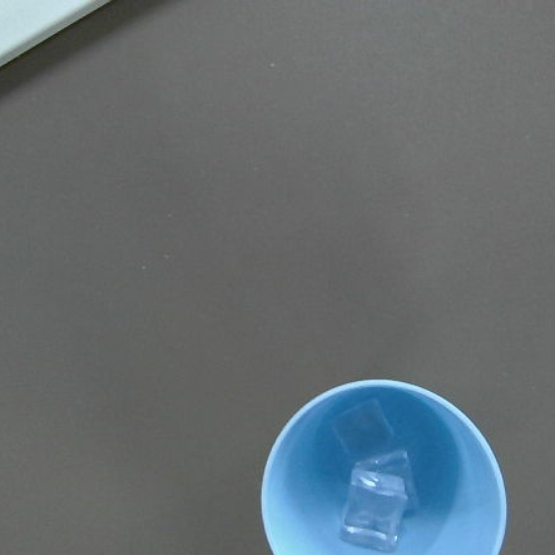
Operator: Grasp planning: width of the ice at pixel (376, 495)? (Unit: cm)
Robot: Roughly 2.3 centimeters.
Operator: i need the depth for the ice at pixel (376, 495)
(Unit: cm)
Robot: Roughly 24.7 centimeters.
